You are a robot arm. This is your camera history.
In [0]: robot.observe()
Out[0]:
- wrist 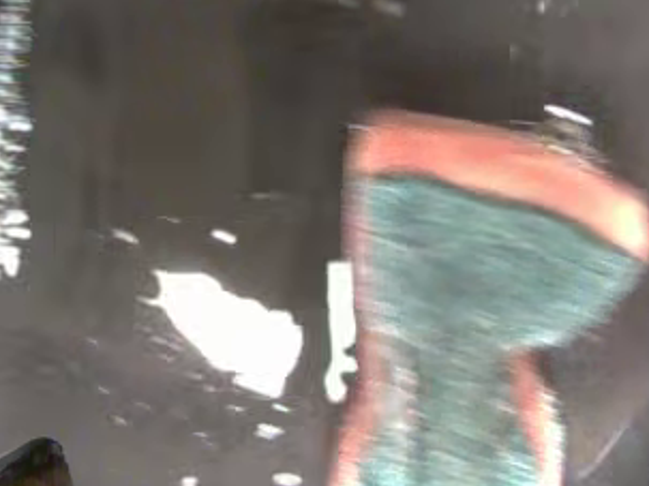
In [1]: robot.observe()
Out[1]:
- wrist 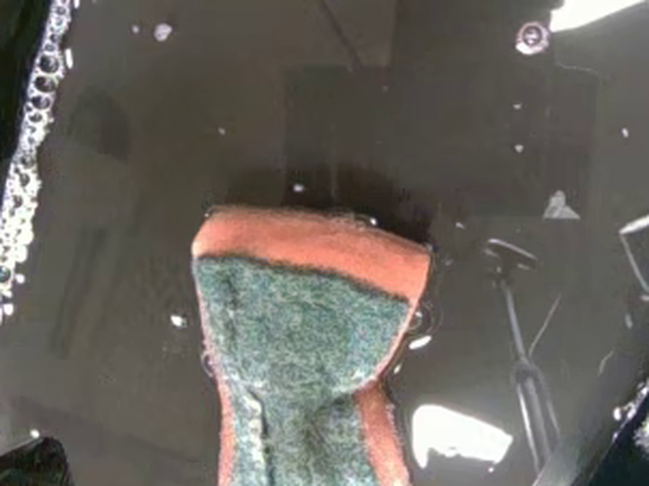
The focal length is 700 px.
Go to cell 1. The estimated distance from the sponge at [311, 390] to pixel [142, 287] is 6 cm.
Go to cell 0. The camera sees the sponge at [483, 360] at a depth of 13 cm.
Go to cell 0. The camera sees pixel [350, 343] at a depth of 15 cm.
